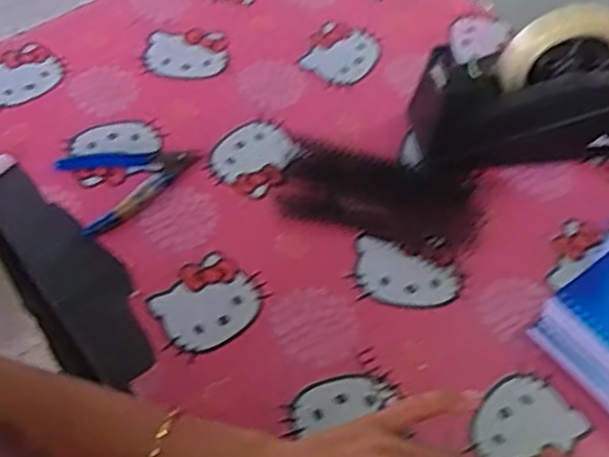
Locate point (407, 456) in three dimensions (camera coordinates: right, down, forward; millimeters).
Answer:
(55, 122, 387)

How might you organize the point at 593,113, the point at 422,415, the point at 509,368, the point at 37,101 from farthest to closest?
the point at 37,101 → the point at 593,113 → the point at 509,368 → the point at 422,415

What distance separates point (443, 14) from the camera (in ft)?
2.62

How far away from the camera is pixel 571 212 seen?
25.49 inches

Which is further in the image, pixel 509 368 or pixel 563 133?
pixel 563 133

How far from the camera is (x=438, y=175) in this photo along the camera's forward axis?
2.111 feet

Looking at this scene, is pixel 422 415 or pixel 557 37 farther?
pixel 557 37

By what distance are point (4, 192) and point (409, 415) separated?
41.9cm

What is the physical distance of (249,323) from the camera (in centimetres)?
56.4

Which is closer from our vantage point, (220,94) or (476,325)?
(476,325)

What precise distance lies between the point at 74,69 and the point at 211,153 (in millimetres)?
180

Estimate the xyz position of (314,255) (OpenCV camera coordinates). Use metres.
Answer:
(0.008, 0.023, 0.605)

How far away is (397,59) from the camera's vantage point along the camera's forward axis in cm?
74.6

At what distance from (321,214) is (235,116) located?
13.8 cm

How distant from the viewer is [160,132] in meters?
0.67

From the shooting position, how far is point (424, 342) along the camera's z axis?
0.56 meters

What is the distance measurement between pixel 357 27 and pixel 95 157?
1.019 feet

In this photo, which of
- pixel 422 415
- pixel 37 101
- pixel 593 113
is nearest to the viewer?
pixel 422 415

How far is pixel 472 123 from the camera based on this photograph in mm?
614

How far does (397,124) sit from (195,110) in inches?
7.54

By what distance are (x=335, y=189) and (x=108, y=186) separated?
20.1 cm

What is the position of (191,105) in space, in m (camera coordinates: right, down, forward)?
(-0.109, -0.117, 0.695)

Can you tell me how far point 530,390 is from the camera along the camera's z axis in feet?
1.78
